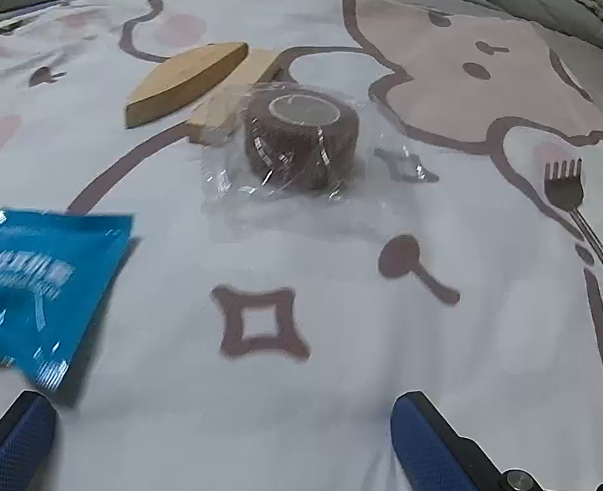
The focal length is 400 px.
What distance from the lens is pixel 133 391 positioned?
0.096 metres

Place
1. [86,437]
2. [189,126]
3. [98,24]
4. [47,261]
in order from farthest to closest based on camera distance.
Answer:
[98,24] → [189,126] → [47,261] → [86,437]

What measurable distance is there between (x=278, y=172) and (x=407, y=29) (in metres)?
0.245

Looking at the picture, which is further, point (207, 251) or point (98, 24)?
point (98, 24)

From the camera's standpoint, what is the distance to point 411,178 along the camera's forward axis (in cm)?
17.3

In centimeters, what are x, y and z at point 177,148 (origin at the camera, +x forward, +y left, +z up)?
(17.4, 5.5, 4.5)

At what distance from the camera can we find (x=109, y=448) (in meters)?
0.085

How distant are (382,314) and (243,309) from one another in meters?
0.044

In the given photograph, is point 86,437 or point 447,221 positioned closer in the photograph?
point 86,437

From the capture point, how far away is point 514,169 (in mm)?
189

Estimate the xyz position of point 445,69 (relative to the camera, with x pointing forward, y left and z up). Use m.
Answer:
(0.271, -0.115, 0.133)

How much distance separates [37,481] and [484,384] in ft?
0.432

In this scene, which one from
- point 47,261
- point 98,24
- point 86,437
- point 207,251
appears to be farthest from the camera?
point 98,24

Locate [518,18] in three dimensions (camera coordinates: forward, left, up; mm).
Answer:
(541, -399, 396)

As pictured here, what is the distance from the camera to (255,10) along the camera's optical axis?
0.911ft

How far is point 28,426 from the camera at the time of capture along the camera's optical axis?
0.073 metres

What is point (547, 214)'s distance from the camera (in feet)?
0.552

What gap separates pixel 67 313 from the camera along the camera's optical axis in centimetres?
10.0

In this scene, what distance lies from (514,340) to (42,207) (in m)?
0.190

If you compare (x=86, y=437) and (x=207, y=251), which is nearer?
(x=86, y=437)

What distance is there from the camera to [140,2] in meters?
0.286
